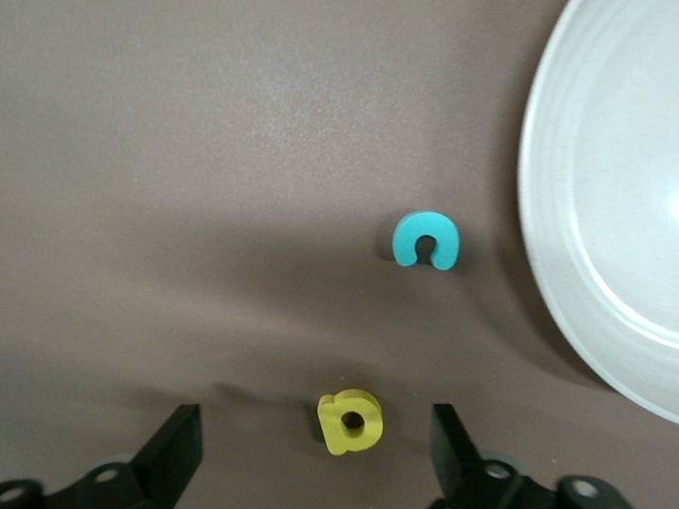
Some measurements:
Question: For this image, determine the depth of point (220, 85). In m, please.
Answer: About 0.151 meters.

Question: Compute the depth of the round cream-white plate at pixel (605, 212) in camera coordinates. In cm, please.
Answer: About 15.6 centimeters.

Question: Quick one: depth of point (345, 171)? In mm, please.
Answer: About 156 millimeters.

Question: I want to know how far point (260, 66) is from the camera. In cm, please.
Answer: About 15.0 centimeters.

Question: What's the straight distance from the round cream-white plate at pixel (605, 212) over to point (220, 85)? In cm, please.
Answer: About 15.3 centimeters.

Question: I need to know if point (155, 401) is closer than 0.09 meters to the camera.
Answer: No.

